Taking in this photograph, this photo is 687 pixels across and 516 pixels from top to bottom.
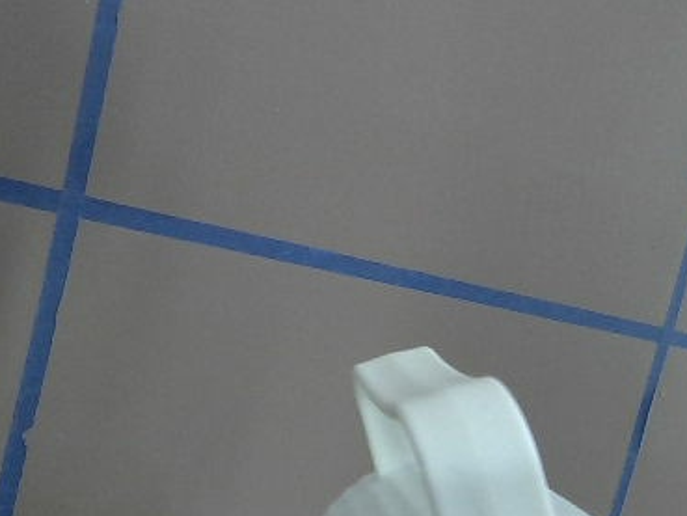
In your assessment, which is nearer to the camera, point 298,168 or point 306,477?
point 298,168

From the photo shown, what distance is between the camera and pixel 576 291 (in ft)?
1.732

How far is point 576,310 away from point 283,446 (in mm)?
203

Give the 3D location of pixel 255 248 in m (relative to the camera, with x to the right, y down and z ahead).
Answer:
(-0.042, -0.004, 0.412)

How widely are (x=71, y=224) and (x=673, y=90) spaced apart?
1.211 feet

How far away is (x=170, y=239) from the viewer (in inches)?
15.32

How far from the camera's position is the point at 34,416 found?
367 mm

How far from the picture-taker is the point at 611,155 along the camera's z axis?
52.5 cm

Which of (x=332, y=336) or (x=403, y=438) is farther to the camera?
(x=332, y=336)

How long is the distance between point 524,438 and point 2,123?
0.878 feet

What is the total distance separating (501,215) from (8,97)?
0.880 feet

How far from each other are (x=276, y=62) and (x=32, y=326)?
0.535 ft

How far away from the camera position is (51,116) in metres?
0.354

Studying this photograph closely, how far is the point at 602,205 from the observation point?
20.77 inches

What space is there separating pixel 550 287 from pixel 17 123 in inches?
12.31

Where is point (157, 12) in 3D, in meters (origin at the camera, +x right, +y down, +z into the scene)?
(-0.080, -0.105, 0.371)

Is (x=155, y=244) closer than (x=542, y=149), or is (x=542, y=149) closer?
(x=155, y=244)

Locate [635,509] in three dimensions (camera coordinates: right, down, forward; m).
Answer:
(0.194, 0.168, 0.589)

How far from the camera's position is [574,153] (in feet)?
1.671

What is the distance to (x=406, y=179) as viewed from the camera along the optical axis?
452 mm

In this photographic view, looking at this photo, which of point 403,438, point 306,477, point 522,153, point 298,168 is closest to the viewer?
point 403,438

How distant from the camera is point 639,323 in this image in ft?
1.842

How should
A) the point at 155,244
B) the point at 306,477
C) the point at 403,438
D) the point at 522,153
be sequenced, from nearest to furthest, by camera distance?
the point at 403,438, the point at 155,244, the point at 306,477, the point at 522,153
